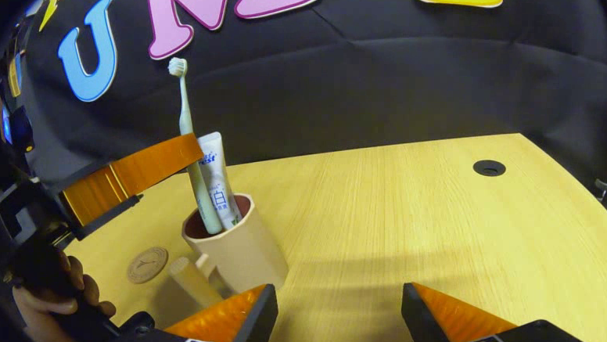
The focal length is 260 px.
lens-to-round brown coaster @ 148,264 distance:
33 centimeters
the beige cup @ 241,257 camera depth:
20 centimeters
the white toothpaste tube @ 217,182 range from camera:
22 centimeters
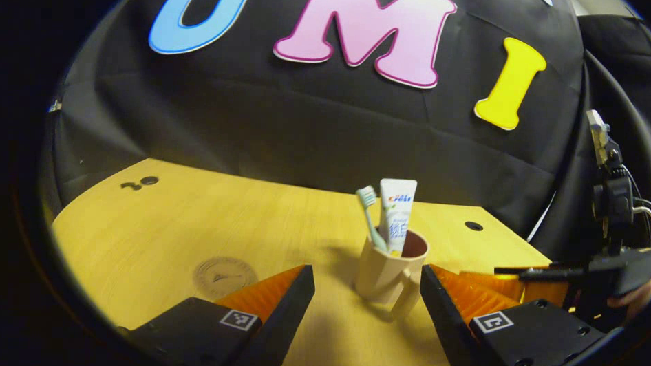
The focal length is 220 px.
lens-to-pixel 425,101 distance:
43 centimeters
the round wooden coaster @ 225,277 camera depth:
24 centimeters
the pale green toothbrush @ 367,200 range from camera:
22 centimeters
